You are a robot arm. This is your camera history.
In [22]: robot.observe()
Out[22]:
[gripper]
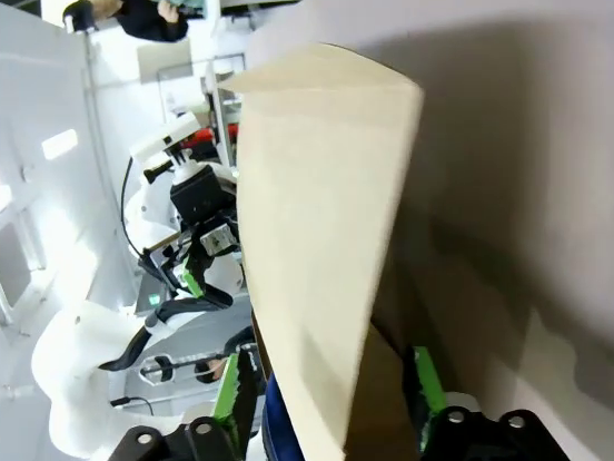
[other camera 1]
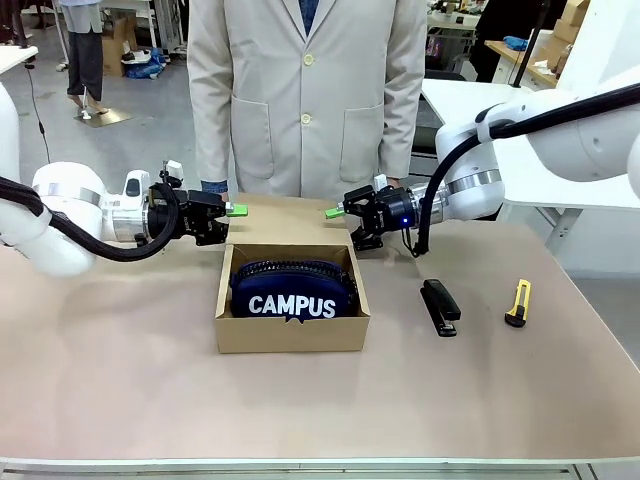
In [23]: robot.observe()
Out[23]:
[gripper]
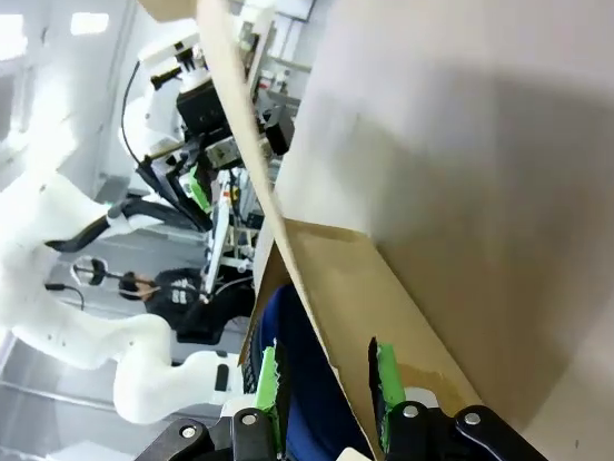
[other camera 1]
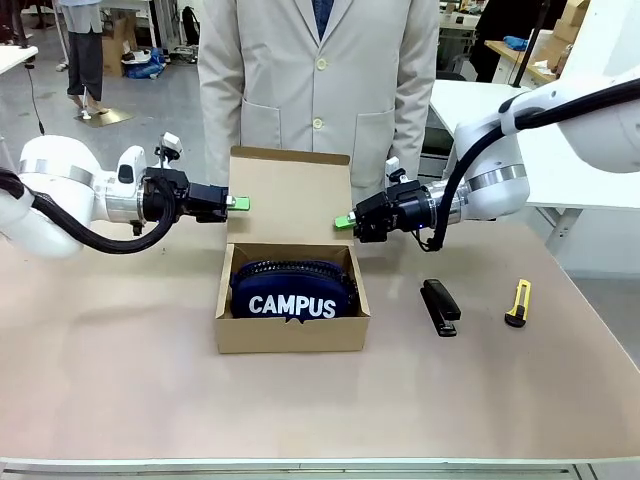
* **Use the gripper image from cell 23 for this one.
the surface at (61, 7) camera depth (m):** 2.676
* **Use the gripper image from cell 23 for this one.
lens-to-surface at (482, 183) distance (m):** 0.244
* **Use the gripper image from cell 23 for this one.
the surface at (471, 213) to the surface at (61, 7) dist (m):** 3.817
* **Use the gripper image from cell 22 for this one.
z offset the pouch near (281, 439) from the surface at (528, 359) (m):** 0.137
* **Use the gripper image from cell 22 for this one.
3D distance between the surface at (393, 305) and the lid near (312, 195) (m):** 0.145
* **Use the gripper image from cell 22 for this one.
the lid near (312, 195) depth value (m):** 0.152
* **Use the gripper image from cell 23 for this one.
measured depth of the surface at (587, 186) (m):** 0.164
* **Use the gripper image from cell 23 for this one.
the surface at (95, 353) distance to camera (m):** 0.778
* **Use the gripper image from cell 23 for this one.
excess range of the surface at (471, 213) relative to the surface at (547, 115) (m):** 0.053
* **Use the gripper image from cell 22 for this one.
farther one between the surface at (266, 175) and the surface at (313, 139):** surface at (266, 175)
